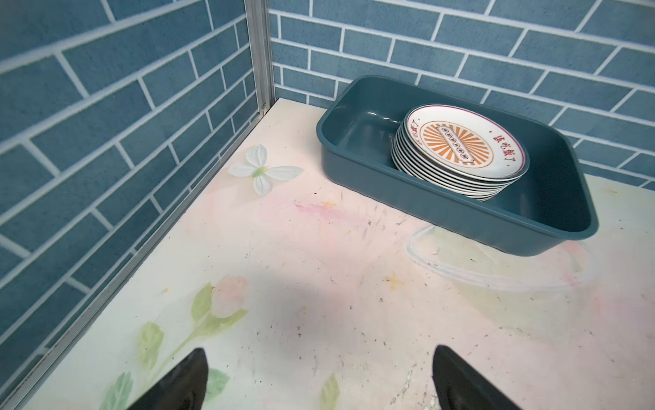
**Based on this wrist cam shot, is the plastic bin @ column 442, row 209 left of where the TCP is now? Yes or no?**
no

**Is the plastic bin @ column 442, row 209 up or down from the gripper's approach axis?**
down

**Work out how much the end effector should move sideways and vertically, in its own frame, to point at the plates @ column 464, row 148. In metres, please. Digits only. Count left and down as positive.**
[-0.228, -0.027]

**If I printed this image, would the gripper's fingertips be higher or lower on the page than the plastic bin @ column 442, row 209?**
lower

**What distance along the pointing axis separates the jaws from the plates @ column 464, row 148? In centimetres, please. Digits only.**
29.7

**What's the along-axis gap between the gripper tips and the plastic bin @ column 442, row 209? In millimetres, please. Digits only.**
204

